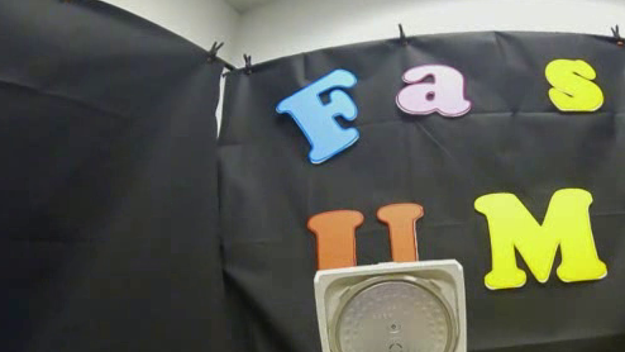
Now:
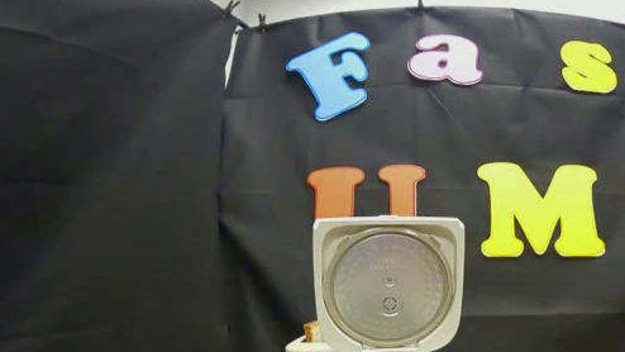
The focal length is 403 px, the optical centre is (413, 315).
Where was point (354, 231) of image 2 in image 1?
[355, 281]
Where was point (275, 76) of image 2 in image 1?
[266, 120]
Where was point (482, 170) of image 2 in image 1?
[479, 202]
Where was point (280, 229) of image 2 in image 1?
[284, 277]
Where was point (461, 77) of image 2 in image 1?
[449, 109]
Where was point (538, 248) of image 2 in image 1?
[540, 277]
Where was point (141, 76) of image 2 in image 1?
[133, 127]
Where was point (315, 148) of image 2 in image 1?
[313, 192]
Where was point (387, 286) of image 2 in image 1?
[392, 333]
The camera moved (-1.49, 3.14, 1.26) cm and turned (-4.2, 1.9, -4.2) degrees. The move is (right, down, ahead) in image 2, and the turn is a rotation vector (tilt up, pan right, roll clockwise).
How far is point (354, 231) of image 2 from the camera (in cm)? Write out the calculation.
In image 1: (355, 281)
Lens distortion: too large to triangulate
Depth: about 56.3 cm
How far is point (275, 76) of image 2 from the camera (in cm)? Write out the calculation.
In image 1: (266, 120)
Lens distortion: too large to triangulate
Depth: about 96.3 cm
